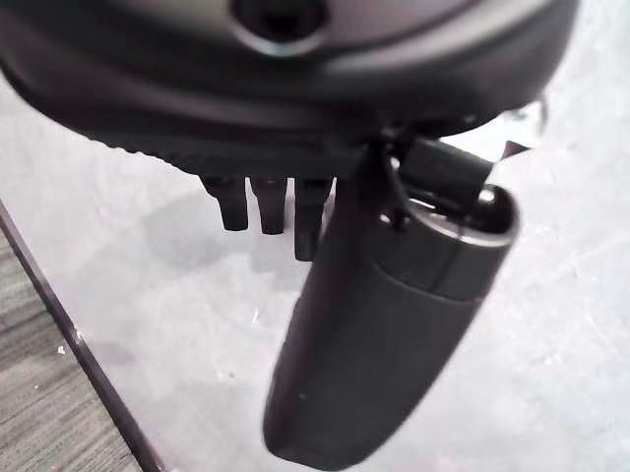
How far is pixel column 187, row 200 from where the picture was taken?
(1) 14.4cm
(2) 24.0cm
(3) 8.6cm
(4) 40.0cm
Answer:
2
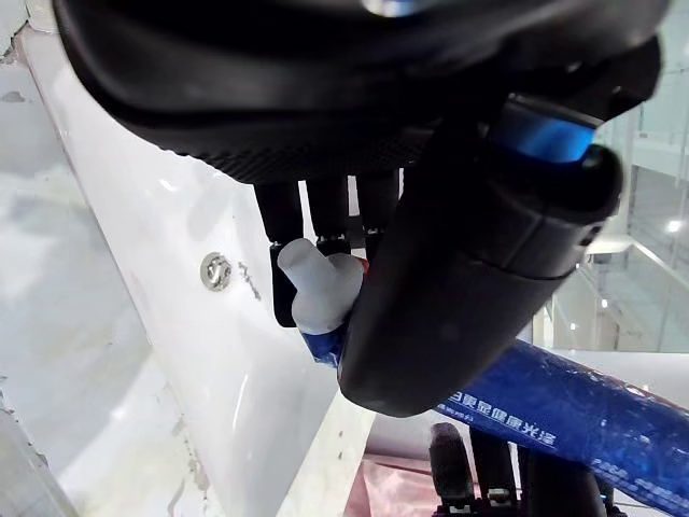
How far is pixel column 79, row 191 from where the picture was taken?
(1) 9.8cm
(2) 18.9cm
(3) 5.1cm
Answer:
2
